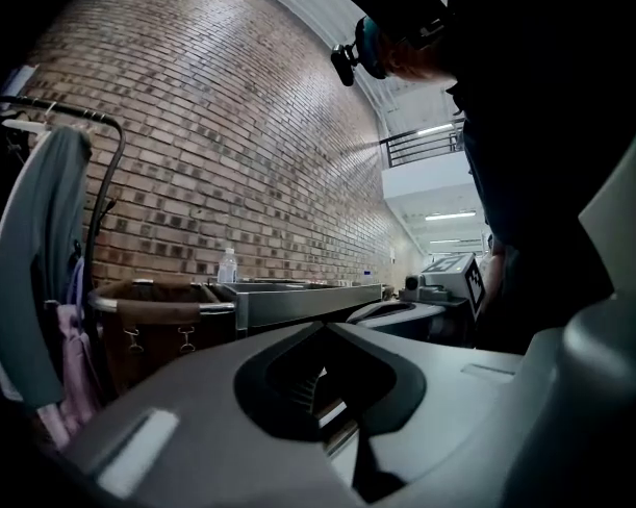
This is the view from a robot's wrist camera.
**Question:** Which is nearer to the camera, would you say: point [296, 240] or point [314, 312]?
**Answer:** Point [314, 312]

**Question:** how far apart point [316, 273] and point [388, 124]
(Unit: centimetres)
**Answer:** Approximately 480.3 cm

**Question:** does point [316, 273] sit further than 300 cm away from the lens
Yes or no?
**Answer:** No

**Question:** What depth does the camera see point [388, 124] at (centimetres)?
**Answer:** Approximately 338.9 cm

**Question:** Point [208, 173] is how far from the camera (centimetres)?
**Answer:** Approximately 62.1 cm

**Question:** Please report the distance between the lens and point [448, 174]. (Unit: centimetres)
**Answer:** Approximately 188.1 cm

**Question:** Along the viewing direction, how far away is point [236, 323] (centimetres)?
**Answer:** Approximately 29.7 cm

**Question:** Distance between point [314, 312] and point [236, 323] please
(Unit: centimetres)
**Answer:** Approximately 23.3 cm

